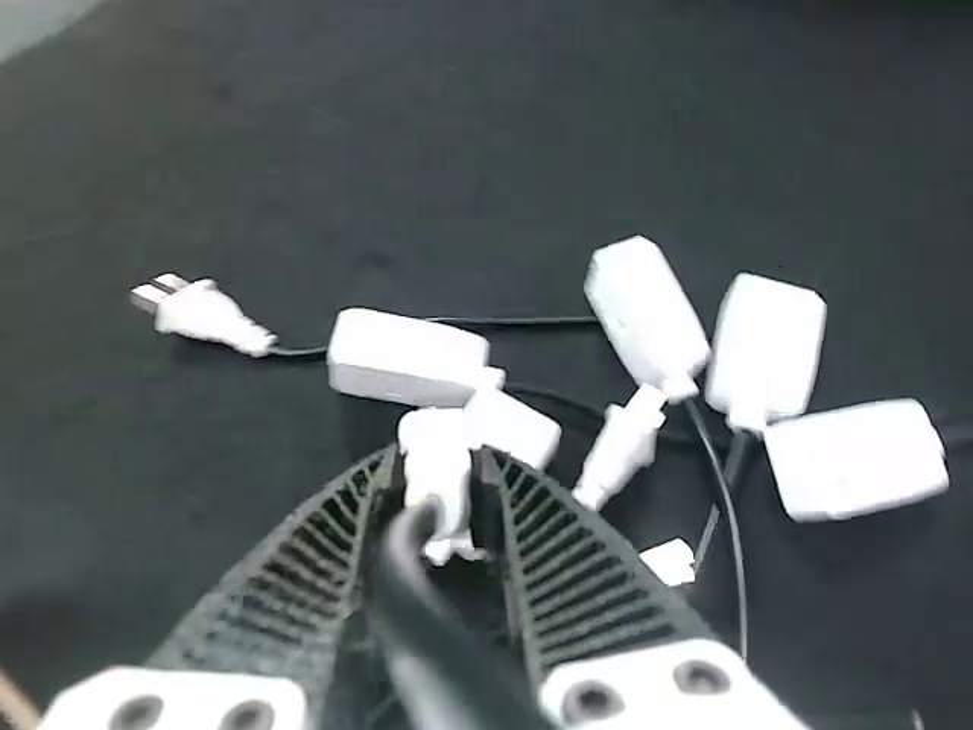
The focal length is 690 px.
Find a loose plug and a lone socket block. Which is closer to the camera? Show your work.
Loose plug: pixel (190, 304), depth ~ 25.1 cm
Lone socket block: pixel (403, 358), depth ~ 22.2 cm
Depths: 22.2 < 25.1
Answer: lone socket block
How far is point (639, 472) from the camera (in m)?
0.23
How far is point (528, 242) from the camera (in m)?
0.28
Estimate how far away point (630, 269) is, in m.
0.24
